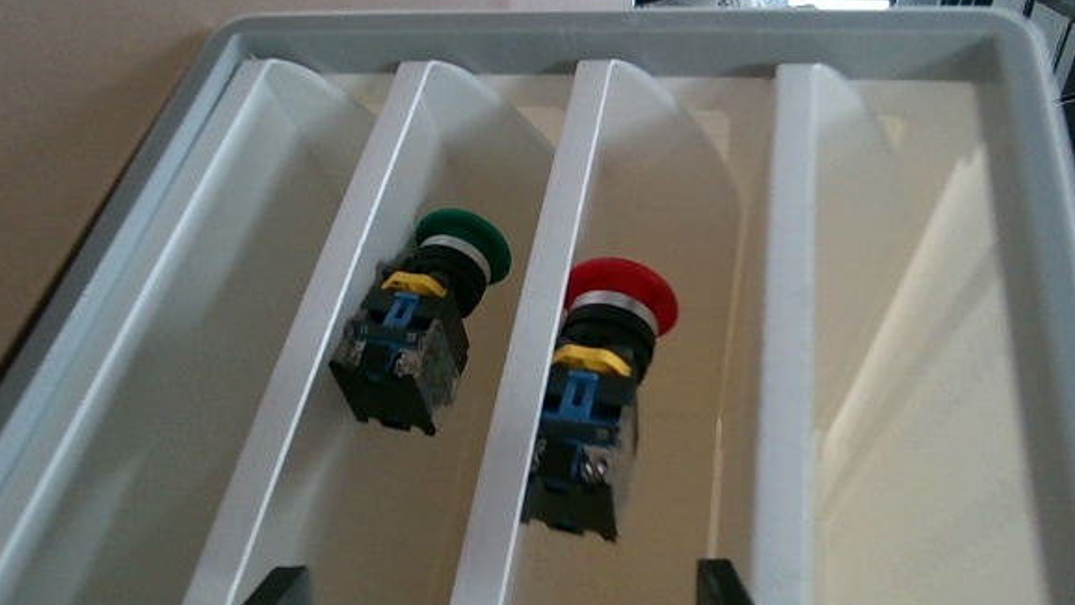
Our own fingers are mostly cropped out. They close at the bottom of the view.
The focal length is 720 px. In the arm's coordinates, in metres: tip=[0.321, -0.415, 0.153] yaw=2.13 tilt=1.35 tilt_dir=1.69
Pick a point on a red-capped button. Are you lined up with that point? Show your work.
Red-capped button: pixel (607, 274)
Where the gripper would land if lowered straight down: (503, 583)
Error right in the picture ≈ 0.080 m
Error up in the picture ≈ 0.041 m
Picture right, in the arm's axes = (cos(yaw), sin(yaw)) = (cos(2.13), sin(2.13)) = (-0.531, 0.848)
Picture up, in the arm's axes = (-sin(yaw), cos(yaw)) = (-0.848, -0.531)
Move = error right * picture right + error up * picture up = 0.080 * (-0.531, 0.848) + 0.041 * (-0.848, -0.531) = (-0.077, 0.046) m
Goal = tip + move = (0.321, -0.415) + (-0.077, 0.046) = (0.244, -0.369) m
Distance to move = sqrt((-0.077)^2 + 0.046^2) = 0.090 m
Lined up (within 0.02 m)? 0.090 >= 0.02, so no
